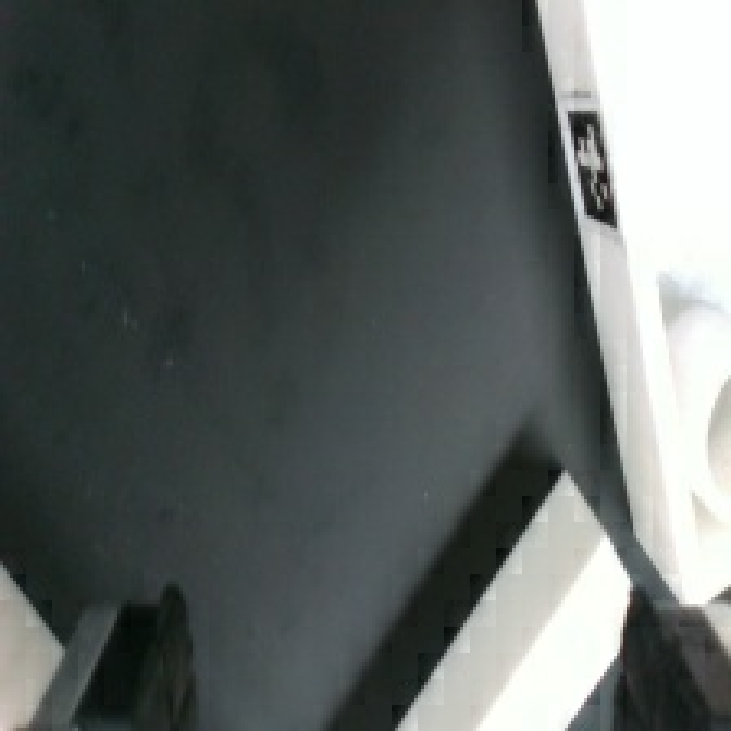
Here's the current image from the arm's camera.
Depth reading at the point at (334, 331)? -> Measured from the camera, the point at (334, 331) is 169 mm away.
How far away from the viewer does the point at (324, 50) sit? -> The point at (324, 50) lies at roughly 157 mm from the camera.
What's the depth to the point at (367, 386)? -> The point at (367, 386) has a depth from the camera of 173 mm.
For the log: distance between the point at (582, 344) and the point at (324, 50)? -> As the crow flies, the point at (582, 344) to the point at (324, 50) is 101 mm.
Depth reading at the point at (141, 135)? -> The scene depth at the point at (141, 135) is 157 mm.
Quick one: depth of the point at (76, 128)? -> The point at (76, 128) appears at a camera distance of 155 mm.
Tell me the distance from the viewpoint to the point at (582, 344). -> The image puts the point at (582, 344) at a depth of 175 mm.
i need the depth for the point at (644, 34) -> Relative to the camera, the point at (644, 34) sits at a depth of 159 mm.
